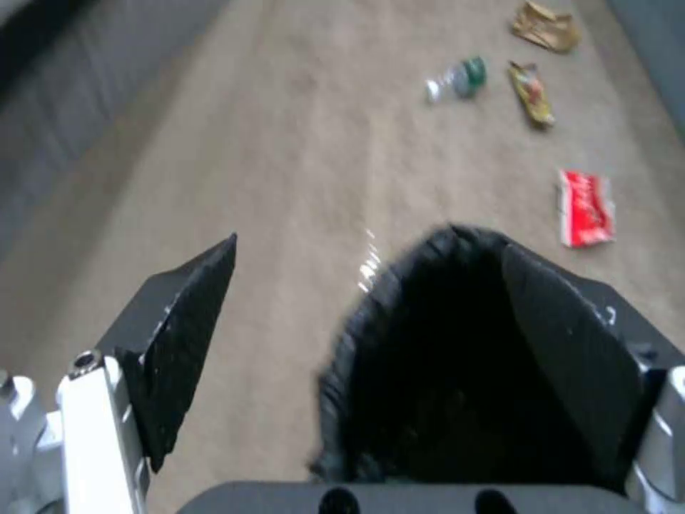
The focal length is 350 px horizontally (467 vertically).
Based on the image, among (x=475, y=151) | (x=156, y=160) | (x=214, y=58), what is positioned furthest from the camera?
(x=214, y=58)

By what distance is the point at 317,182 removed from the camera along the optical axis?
2.289ft

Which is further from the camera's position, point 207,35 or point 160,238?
point 207,35

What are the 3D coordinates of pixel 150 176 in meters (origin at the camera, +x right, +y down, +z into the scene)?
(-0.369, -0.117, 0.667)

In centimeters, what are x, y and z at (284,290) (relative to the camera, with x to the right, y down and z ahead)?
(-9.5, 4.1, 57.9)

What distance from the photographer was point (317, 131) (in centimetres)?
76.8

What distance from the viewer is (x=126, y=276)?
559mm

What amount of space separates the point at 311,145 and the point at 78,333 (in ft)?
1.574

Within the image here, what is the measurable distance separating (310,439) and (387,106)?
23.60 inches

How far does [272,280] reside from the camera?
584mm

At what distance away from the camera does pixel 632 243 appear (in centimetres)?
69.0

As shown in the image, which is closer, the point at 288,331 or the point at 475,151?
the point at 288,331

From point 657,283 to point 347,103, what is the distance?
0.680 metres

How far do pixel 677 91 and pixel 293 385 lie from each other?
1.089 meters

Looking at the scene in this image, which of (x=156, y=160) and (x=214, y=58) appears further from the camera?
(x=214, y=58)

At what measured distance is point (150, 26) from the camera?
0.756 metres

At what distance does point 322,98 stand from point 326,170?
0.617 ft

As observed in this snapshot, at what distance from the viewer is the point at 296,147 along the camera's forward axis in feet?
2.423

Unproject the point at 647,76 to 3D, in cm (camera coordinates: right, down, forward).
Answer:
(87.1, -38.7, 97.9)

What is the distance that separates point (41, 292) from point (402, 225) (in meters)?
0.603

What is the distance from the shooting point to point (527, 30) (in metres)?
1.022

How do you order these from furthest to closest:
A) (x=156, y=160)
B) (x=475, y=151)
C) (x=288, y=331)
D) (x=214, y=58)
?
(x=214, y=58), (x=475, y=151), (x=156, y=160), (x=288, y=331)

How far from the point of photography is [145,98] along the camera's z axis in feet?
2.534
